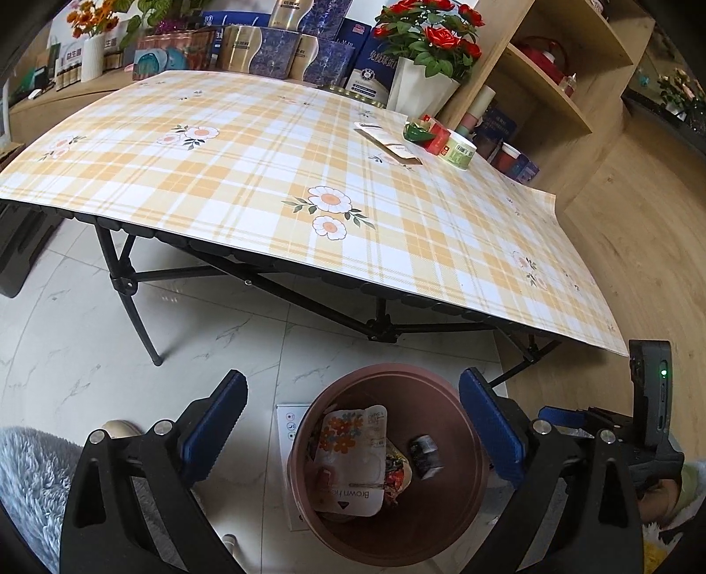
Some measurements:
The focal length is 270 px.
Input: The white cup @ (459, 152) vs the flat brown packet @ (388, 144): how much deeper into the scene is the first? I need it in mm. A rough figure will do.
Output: 90
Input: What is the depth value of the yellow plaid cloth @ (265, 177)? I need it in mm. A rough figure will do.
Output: 211
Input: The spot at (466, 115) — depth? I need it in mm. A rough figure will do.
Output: 581
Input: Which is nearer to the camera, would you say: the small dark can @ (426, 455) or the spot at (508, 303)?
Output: spot at (508, 303)
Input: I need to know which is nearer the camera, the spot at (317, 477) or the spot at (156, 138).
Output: spot at (156, 138)
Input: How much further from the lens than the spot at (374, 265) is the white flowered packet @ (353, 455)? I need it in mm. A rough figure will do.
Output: 136
